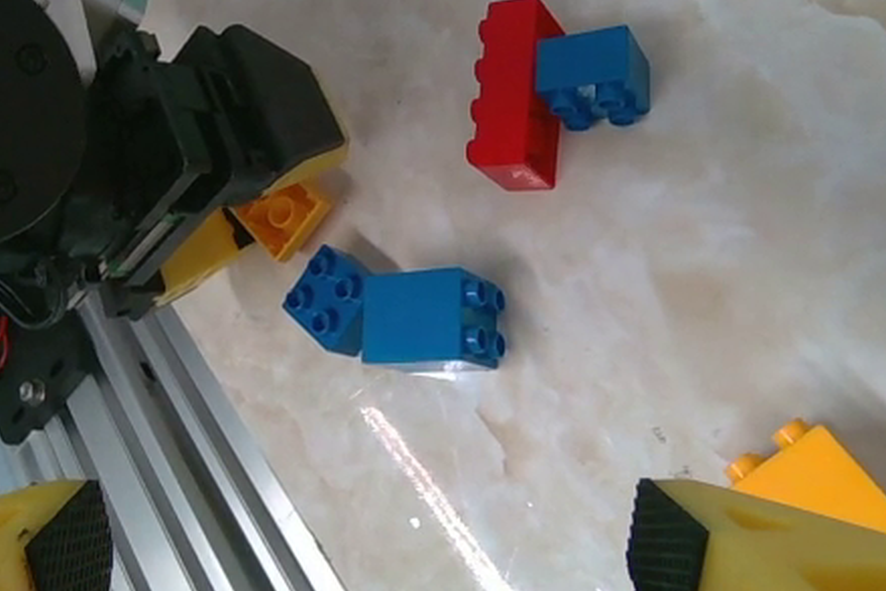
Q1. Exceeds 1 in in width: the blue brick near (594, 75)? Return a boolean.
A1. true

